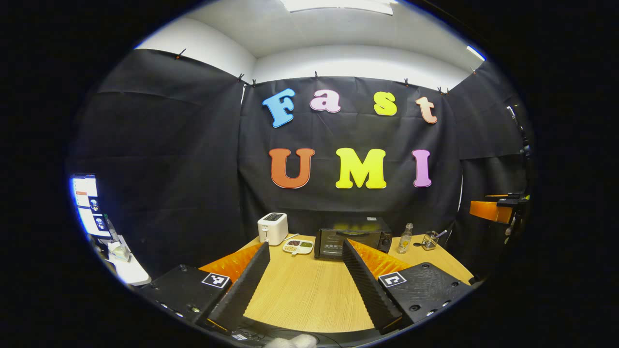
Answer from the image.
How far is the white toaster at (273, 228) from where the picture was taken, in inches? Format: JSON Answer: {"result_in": 29.4}
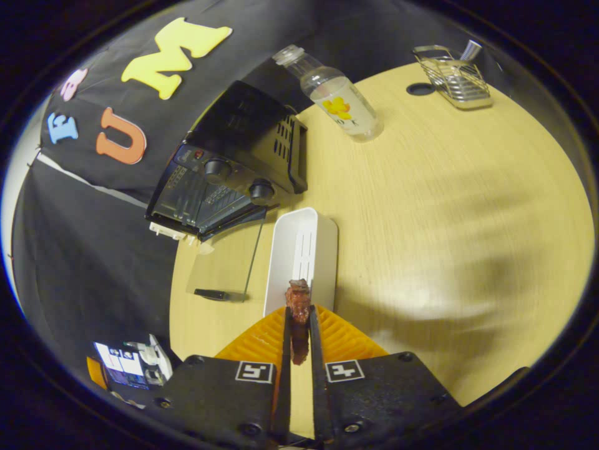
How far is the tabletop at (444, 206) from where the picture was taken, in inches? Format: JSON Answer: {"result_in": 6.1}
